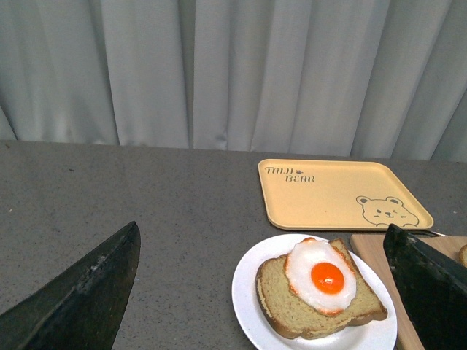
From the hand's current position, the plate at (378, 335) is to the right.
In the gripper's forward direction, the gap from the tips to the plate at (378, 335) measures 11.7cm.
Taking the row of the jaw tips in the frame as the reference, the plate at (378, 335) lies below it.
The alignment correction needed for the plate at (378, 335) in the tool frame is 15.6cm to the right and 25.2cm down.
